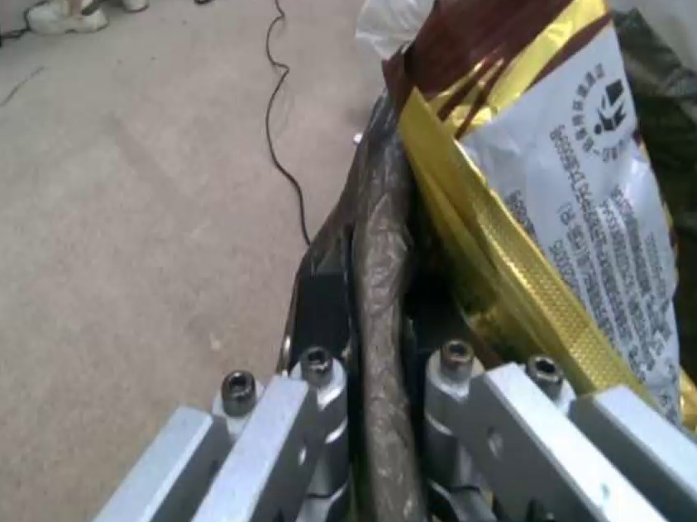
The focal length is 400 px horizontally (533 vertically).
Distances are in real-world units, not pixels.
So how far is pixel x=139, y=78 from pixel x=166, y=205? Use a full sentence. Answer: Measured point to point, pixel x=139, y=78 and pixel x=166, y=205 are 50.8 centimeters apart.
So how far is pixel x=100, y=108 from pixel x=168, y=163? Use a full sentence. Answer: Measured point to point, pixel x=100, y=108 and pixel x=168, y=163 are 31.8 centimeters apart.
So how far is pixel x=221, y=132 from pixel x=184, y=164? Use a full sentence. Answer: Measured point to point, pixel x=221, y=132 and pixel x=184, y=164 are 12.5 centimeters apart.
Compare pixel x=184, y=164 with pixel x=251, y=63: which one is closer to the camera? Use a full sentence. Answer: Between pixel x=251, y=63 and pixel x=184, y=164, the nearer to the camera turns out to be pixel x=184, y=164.
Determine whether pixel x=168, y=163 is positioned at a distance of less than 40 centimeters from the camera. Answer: No
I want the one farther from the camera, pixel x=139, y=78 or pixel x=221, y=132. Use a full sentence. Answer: Between pixel x=221, y=132 and pixel x=139, y=78, the one that lies farther from the camera is pixel x=139, y=78.
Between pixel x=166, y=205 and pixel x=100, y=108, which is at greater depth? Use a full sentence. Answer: Looking at pixel x=166, y=205 and pixel x=100, y=108, the one further back is pixel x=100, y=108.
